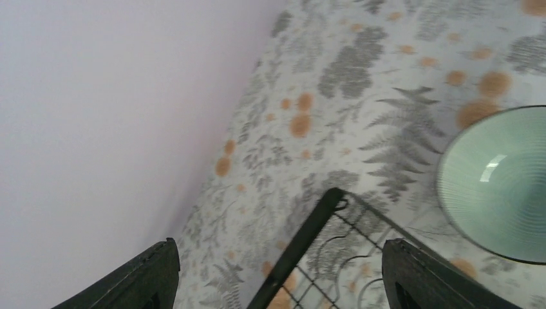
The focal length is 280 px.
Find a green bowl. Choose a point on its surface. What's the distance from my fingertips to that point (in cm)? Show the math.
Where the fingertips would meet: pixel (279, 254), depth ≈ 9.5 cm
Green bowl: pixel (492, 172), depth ≈ 24.0 cm
Forward = object depth - fingertip depth = 24.0 - 9.5 = 14.5 cm
Right of the fingertips ≈ 18.8 cm
Down from the fingertips ≈ -1.8 cm
Straight-line distance = sqrt(forward^2 + right^2 + down^2) = sqrt(14.5^2 + 18.8^2 + (-1.8)^2) = 23.8 cm
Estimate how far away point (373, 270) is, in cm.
34.4
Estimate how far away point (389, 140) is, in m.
0.370
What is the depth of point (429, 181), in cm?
33.1
